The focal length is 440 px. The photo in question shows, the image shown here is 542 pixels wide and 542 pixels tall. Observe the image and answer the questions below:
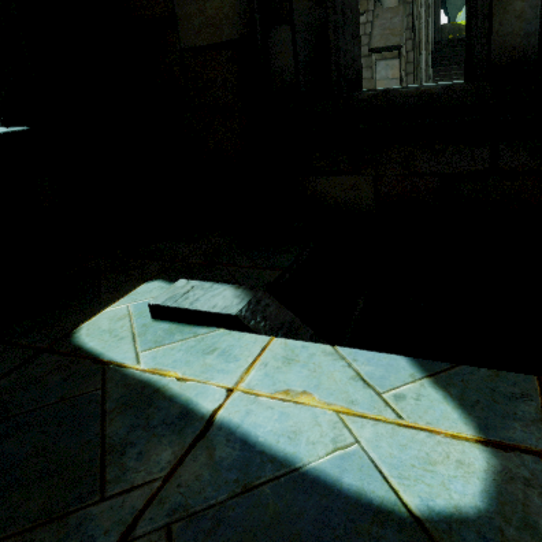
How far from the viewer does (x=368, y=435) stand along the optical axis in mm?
1302

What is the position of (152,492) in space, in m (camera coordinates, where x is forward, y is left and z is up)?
(1.24, 0.30, -0.57)

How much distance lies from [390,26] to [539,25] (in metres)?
11.6

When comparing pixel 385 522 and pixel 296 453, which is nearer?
pixel 385 522

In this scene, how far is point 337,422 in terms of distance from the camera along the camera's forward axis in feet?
4.48

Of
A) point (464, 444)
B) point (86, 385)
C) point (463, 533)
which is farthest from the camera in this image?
point (86, 385)

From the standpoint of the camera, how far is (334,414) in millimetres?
1398

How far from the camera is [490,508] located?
1.06 metres

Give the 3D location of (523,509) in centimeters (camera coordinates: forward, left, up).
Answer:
(105, -58, -54)

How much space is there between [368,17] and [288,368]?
14.1m

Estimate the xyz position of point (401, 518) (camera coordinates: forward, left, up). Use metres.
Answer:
(1.07, -0.31, -0.56)

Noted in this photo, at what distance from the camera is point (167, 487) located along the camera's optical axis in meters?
1.24

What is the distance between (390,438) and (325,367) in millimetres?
378

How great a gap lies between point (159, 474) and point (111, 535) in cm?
18

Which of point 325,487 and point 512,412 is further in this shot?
point 512,412

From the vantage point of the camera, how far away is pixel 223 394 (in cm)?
155

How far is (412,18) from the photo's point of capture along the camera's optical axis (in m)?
12.0

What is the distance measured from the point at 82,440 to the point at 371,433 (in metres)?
0.88

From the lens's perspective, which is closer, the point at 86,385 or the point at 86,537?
the point at 86,537

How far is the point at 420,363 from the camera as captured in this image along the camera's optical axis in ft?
5.11

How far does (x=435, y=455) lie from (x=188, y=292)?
4.24 feet

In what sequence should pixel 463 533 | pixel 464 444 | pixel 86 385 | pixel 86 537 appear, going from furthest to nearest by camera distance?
1. pixel 86 385
2. pixel 464 444
3. pixel 86 537
4. pixel 463 533

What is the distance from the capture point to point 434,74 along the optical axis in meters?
17.3
